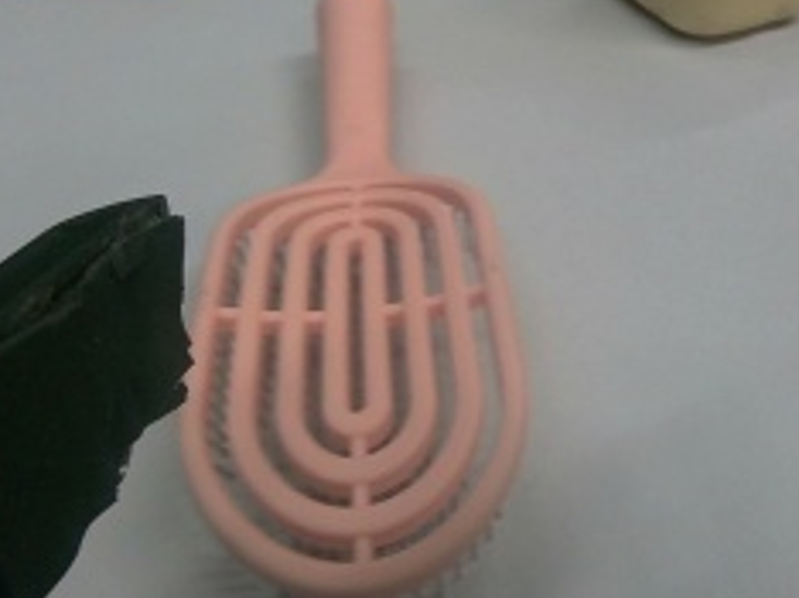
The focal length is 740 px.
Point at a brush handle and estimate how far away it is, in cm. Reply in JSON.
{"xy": [353, 8], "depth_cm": 27.0}
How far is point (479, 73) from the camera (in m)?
0.30
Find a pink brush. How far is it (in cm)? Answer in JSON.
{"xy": [353, 425], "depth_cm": 14.7}
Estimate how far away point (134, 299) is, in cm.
7.8
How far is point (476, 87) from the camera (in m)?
0.30
